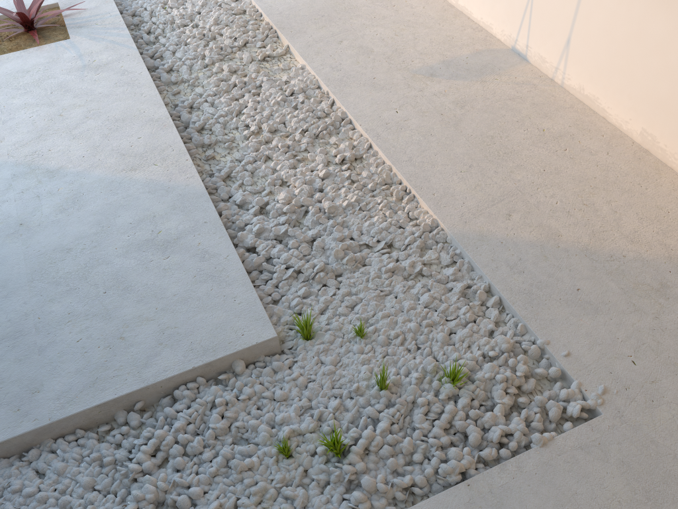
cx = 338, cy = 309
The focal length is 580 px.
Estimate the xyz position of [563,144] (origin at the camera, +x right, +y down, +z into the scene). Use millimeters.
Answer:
(1048, -769, 2726)

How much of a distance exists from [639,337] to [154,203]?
1.97 metres

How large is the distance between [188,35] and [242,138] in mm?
1135

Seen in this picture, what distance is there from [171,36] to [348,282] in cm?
234

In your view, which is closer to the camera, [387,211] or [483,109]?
[387,211]

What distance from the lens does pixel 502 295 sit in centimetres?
218

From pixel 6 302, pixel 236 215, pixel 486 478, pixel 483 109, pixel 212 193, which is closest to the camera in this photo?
pixel 486 478

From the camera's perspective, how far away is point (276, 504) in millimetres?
1750

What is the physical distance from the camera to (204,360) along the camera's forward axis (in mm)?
1974

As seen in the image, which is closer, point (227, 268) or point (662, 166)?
point (227, 268)

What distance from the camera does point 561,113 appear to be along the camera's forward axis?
288 centimetres

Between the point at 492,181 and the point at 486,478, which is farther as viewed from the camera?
the point at 492,181

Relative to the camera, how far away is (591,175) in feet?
8.47

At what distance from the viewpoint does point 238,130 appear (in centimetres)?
299

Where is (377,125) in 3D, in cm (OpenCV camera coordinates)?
(19, -91, 288)

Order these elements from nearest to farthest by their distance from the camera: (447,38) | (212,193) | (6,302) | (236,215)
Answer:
(6,302) → (236,215) → (212,193) → (447,38)

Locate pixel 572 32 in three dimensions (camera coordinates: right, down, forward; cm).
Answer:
(113, -135, 284)

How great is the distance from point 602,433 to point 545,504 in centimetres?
31

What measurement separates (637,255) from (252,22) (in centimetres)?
272

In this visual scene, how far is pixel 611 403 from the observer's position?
73.8 inches

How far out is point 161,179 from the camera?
2.59m

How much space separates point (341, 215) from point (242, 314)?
0.70 m

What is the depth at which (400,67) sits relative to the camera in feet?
10.5
